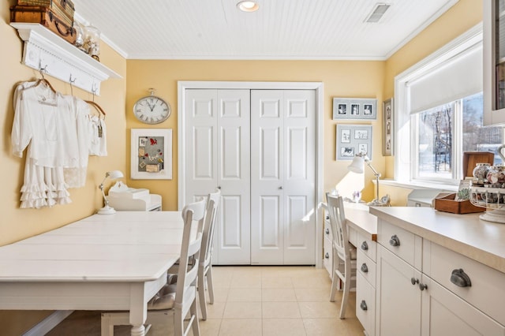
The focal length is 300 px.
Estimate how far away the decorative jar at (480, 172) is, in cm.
137.4
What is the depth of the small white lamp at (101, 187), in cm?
272.4
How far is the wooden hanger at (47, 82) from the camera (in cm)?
206.6
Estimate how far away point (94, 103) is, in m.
2.78
